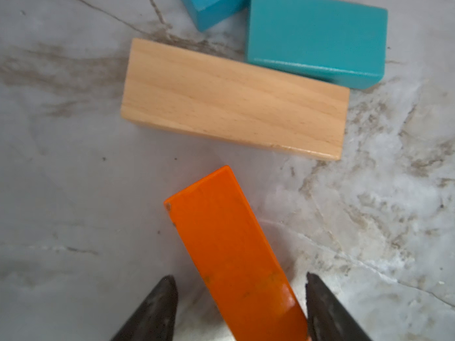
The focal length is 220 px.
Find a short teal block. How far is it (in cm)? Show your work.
Position in the image: (311, 36)
Endpoints: (248, 27), (385, 51)
Size in the image = √((385 - 248)² + (51 - 27)²) = 139 px
Actual size ≈ 5.9 cm
Depth = focal length × actual size / size in the image = 220 × 5.9 / 139 = 9.3 cm
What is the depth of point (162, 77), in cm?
8.2
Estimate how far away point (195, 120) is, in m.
0.083
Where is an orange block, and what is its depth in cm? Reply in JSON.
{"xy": [213, 217], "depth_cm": 8.0}
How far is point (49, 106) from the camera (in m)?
0.089
